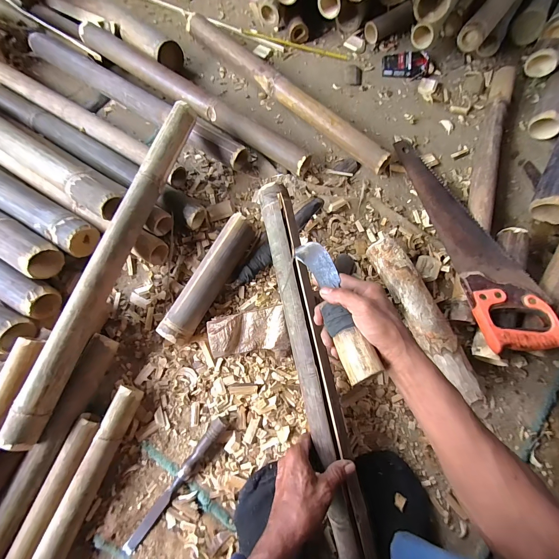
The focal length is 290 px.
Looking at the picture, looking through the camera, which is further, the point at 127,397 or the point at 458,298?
the point at 458,298

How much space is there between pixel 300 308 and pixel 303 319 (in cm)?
1.8

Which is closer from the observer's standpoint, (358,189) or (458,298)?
(458,298)

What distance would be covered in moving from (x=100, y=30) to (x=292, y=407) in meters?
0.96

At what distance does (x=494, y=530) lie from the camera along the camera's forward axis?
11.36 inches

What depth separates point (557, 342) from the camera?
452 millimetres

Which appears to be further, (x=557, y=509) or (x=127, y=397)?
(x=127, y=397)

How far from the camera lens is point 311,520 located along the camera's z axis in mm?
353

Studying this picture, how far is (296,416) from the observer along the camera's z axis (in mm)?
513

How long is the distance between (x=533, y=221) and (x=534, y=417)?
396mm

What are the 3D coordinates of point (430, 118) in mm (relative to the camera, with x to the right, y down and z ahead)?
(371, -394, 704)

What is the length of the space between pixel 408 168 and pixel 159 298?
2.001ft

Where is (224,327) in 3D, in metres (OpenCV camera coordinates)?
(-0.096, 0.084, 0.500)

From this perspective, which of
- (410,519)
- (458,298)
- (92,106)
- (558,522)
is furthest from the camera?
(92,106)

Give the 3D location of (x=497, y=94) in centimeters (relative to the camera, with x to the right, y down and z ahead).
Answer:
(51.1, -43.4, 67.2)

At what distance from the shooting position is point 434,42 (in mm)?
771

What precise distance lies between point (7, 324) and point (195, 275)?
315 mm

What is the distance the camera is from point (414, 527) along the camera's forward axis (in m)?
0.43

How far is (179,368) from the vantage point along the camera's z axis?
1.771ft

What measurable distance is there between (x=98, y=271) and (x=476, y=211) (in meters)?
0.72

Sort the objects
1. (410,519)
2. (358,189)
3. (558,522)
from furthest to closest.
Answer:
1. (358,189)
2. (410,519)
3. (558,522)

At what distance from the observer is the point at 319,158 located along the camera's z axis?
679mm

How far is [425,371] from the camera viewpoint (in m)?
0.33
